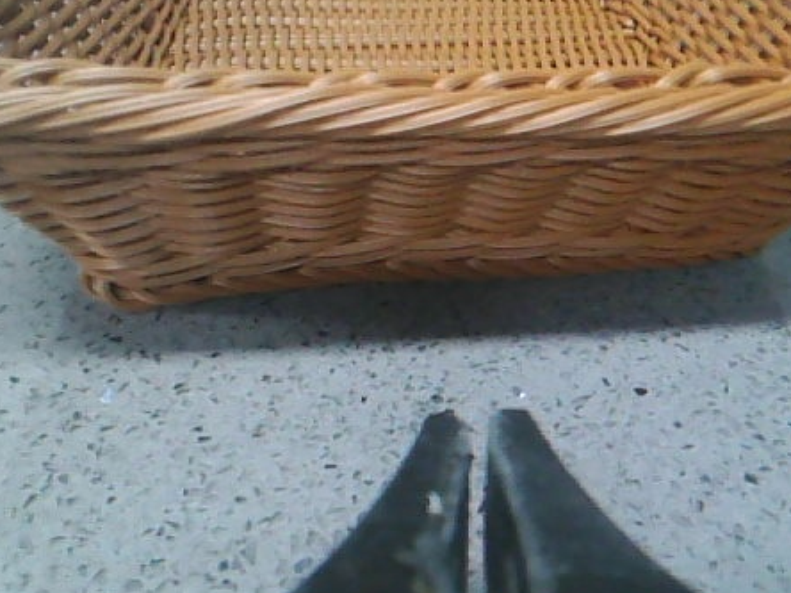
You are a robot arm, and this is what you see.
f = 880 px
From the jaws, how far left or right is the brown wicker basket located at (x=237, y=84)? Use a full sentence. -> With respect to the gripper tips, the lateral displacement of the brown wicker basket located at (x=237, y=84) is 40 millimeters to the left.
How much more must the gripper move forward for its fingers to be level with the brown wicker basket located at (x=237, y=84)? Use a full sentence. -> The remaining forward travel before the fingers are even with the brown wicker basket located at (x=237, y=84) is 56 millimeters.
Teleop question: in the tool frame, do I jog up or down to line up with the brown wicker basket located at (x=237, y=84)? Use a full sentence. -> In the tool frame, pointing straight at the brown wicker basket located at (x=237, y=84) requires the gripper to move up.
